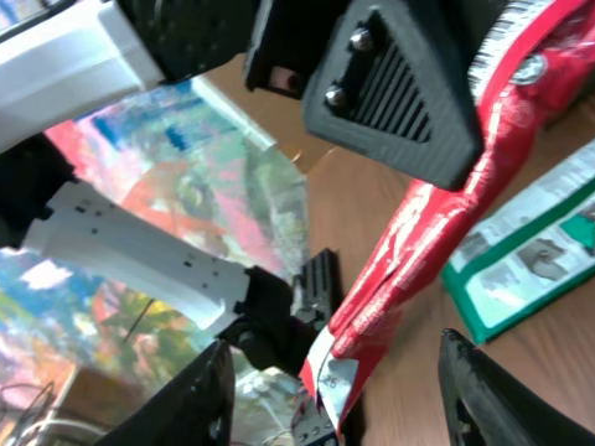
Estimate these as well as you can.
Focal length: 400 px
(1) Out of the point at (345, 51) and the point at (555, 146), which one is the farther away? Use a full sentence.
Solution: Seen from the camera, of the point at (345, 51) and the point at (555, 146) the further one is the point at (555, 146).
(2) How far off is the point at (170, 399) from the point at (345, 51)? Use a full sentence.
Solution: Going straight from the point at (345, 51) to the point at (170, 399) covers 11 centimeters.
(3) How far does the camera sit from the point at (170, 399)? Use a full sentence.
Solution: The distance from the camera to the point at (170, 399) comes out to 7 centimeters.
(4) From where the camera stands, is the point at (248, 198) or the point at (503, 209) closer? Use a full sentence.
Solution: Checking the point at (248, 198) against the point at (503, 209), the one with less depth is the point at (503, 209).
